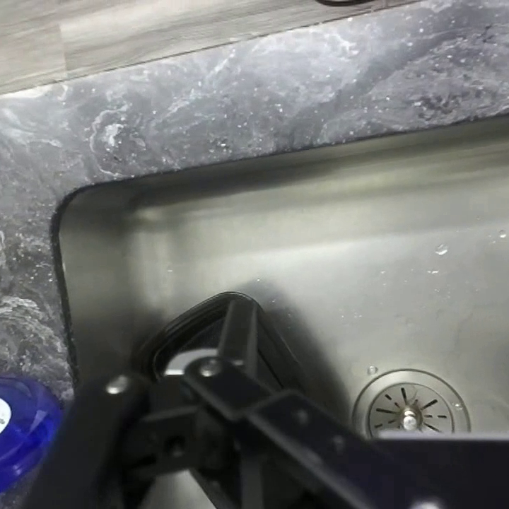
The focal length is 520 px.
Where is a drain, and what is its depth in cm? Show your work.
Position in the image: (408, 401)
Edge pixels: (355, 404), (461, 399)
Size in the image = sqrt((461 - 355)^2 + (404 - 399)^2) = 106 px
Actual size: about 10.4 cm
Depth = focal length * actual size / size in the image = 520 * 10.4 / 106 = 51.0 cm
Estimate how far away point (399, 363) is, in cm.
51.6
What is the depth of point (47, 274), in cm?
48.3
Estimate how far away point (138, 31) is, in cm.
184.2
